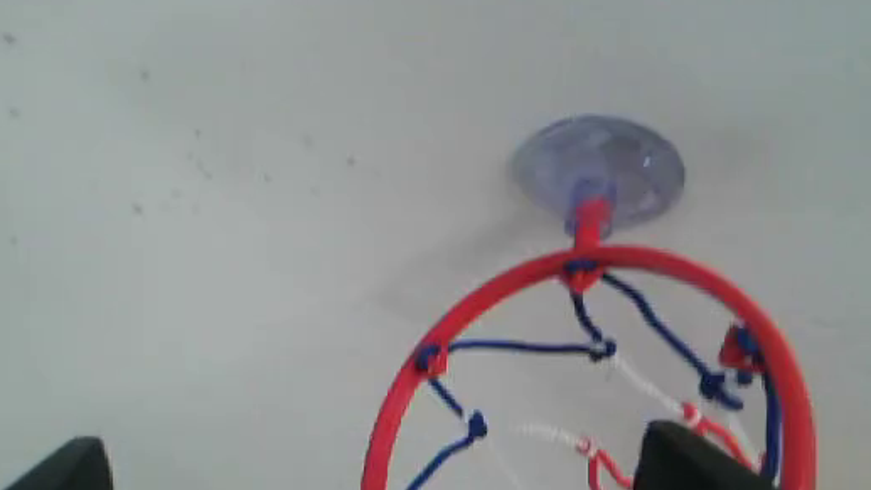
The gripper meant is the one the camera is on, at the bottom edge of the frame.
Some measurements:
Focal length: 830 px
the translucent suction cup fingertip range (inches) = 4.7
